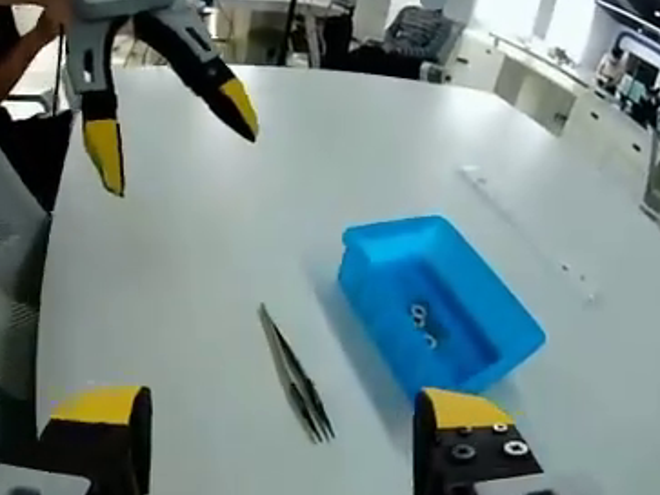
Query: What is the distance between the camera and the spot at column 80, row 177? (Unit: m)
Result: About 0.370 m.
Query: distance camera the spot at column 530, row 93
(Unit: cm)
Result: About 290.4 cm.
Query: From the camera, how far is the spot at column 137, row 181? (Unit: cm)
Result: About 39.0 cm.
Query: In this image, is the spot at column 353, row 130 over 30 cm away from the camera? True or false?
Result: True.
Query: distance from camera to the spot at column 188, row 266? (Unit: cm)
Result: About 32.1 cm.
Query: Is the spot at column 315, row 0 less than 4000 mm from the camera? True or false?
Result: True.
